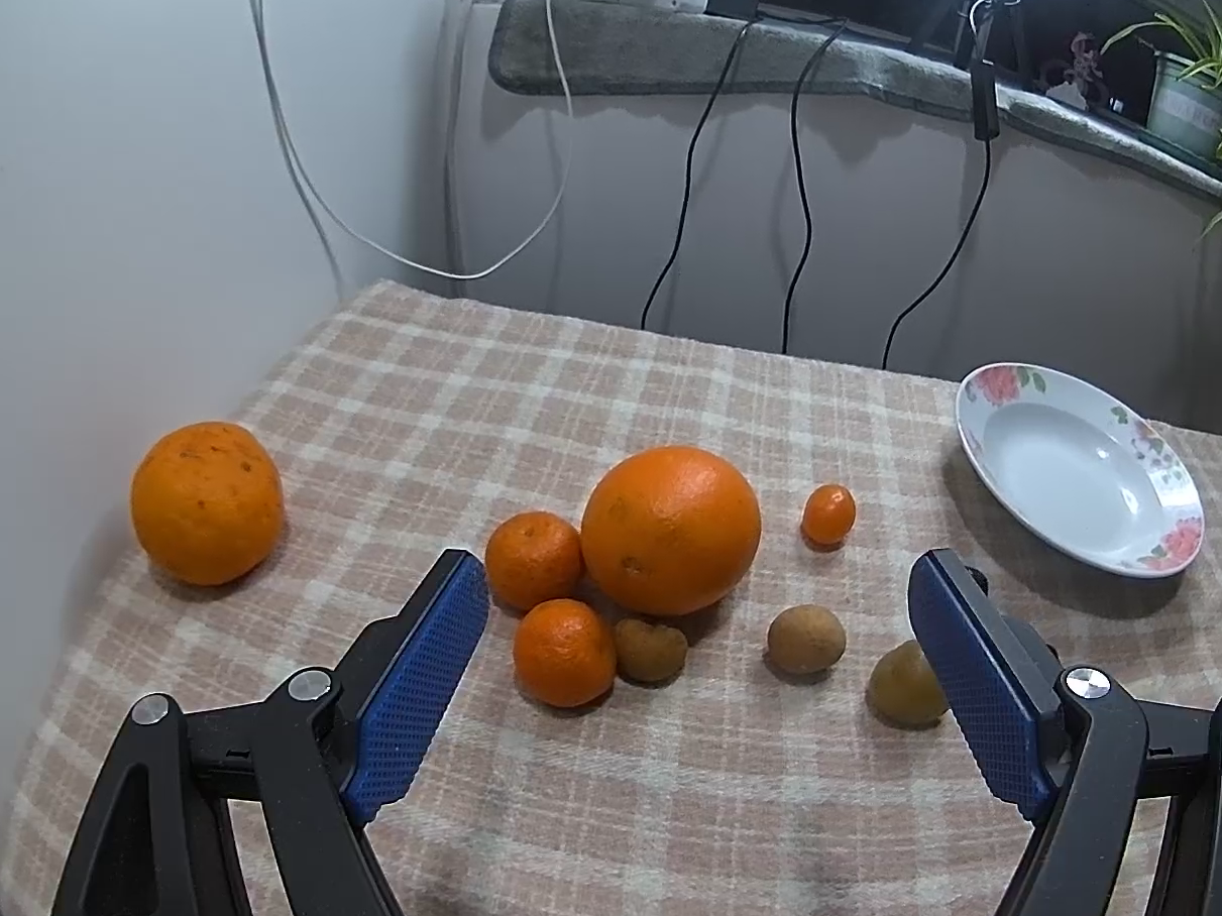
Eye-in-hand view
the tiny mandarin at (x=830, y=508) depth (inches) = 10.5
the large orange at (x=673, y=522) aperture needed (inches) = 2.5
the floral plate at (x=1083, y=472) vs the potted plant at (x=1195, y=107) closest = floral plate
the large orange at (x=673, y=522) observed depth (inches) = 8.0
